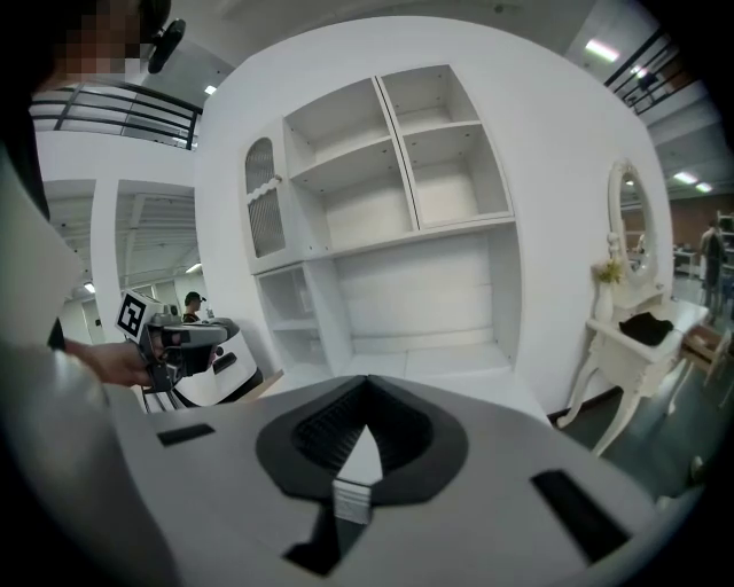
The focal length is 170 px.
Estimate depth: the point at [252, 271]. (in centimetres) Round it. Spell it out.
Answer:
Sixty-six centimetres.
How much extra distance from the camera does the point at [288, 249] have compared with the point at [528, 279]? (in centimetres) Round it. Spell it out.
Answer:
Eighteen centimetres.
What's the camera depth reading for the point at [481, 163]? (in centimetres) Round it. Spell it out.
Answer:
Forty-four centimetres.
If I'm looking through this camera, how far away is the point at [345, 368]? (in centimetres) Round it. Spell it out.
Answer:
Seventy-five centimetres.
